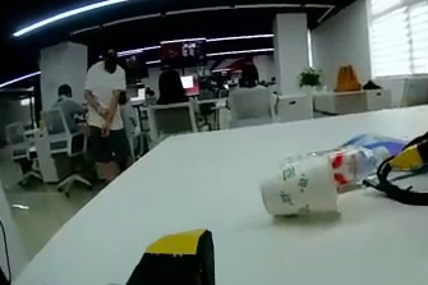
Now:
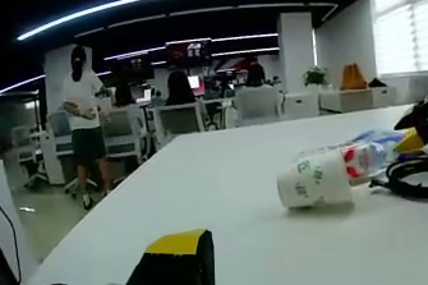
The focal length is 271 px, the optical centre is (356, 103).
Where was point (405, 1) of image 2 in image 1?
[401, 4]
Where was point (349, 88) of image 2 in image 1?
[343, 90]
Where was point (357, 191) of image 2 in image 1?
[345, 198]
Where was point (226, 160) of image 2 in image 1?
[215, 163]
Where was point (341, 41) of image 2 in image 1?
[336, 43]
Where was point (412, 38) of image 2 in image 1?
[407, 41]
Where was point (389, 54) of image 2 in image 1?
[384, 56]
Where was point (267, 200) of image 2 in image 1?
[254, 206]
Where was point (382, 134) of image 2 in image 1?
[373, 139]
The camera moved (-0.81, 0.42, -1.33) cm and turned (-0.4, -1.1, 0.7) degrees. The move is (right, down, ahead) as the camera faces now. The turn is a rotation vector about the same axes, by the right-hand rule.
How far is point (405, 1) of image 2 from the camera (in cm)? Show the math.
Same point in image 1: (401, 4)
Lens distortion: too large to triangulate
Depth by eye ≈ 433.7 cm
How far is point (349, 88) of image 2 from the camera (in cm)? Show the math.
Same point in image 1: (343, 90)
Lens distortion: small
Without the rotation = (343, 90) rotated by (0.4, 1.1, -0.7) degrees = (348, 88)
Parallax in x = 348 - 349 = -1 px, too small to triangulate
Depth by eye ≈ 375.9 cm
